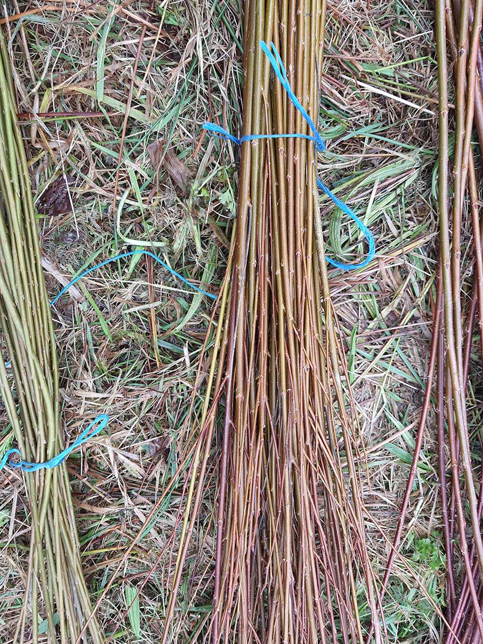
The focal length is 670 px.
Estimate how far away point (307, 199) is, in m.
0.804
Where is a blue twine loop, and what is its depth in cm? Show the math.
Pixel: (319, 146)
Edge pixels: (261, 42), (367, 262)
Apparent size = sqrt((367 - 261)**2 + (262 - 42)**2) = 244 px
Physical size ~ 29.9 cm
Depth = focal length * physical size / apparent size = 670 * 29.9 / 244 = 82.1 cm
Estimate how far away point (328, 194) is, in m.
0.851
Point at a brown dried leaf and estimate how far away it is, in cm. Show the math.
Pixel: (170, 165)
Edge pixels: (150, 143), (190, 187)
Apparent size = sqrt((190 - 150)**2 + (187 - 143)**2) = 59 px
Physical size ~ 7.5 cm
Depth = focal length * physical size / apparent size = 670 * 7.5 / 59 = 85.2 cm
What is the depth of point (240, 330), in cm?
79.1
